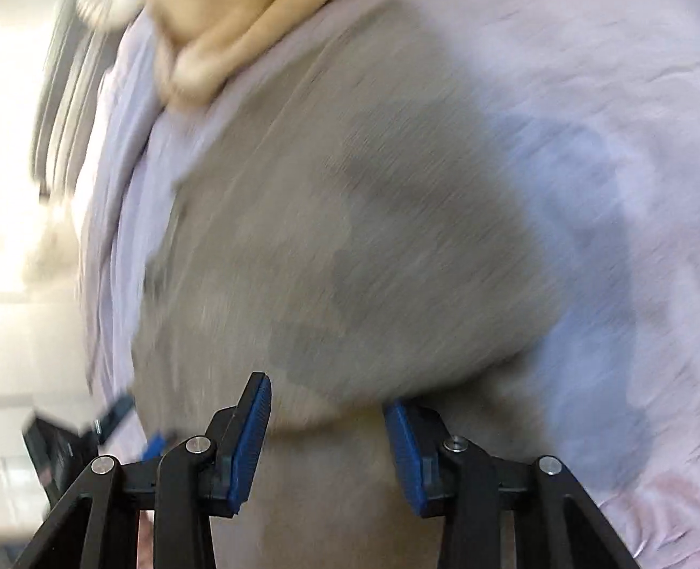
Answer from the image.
Work out how far pixel (68, 242) is from the camera's viewpoint. Answer in a sentence.
Its depth is about 160.0cm.
checking depth order, pixel (67, 321) or pixel (127, 312) nearer the camera? Answer in a sentence.
Pixel (127, 312) is in front.
Which object, pixel (324, 108) or pixel (96, 434), has more distance to the camera? Answer in a sentence.
Pixel (96, 434) is the farther one.
Please report the distance between the lens and pixel (346, 147). Tell me briefly.
12.8cm from the camera.
Please tell me the depth of pixel (449, 322) as seen from the camera. Tell me briefly.
Roughly 9.9cm.
